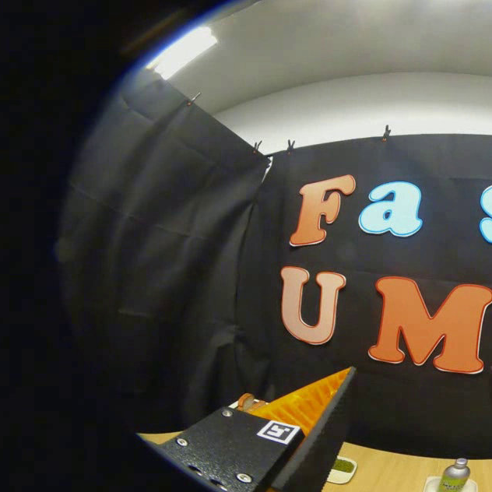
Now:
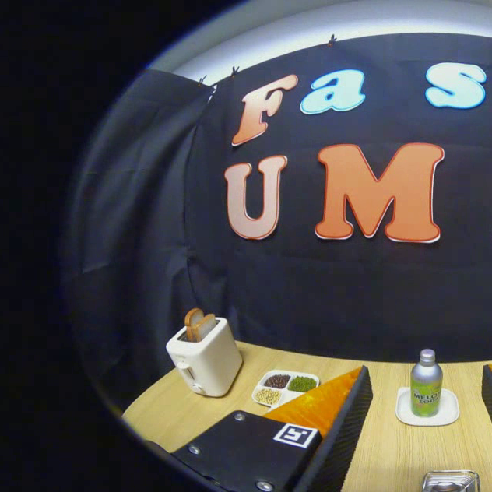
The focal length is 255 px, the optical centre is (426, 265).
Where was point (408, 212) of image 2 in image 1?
[456, 348]
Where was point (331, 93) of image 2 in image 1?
[389, 210]
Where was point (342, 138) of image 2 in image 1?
[400, 267]
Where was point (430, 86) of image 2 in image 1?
[484, 215]
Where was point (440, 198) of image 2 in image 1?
[486, 337]
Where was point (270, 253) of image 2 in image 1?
[322, 357]
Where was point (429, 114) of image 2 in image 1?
[482, 249]
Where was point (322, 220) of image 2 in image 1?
[376, 345]
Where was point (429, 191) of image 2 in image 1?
[477, 331]
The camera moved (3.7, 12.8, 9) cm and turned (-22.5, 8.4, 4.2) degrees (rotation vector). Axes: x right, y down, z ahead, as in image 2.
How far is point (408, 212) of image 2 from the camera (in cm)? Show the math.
In image 1: (456, 348)
Lens distortion: too large to triangulate
Depth by eye: about 65.4 cm
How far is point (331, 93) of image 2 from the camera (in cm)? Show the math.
In image 1: (389, 210)
Lens distortion: too large to triangulate
Depth by eye: about 55.6 cm
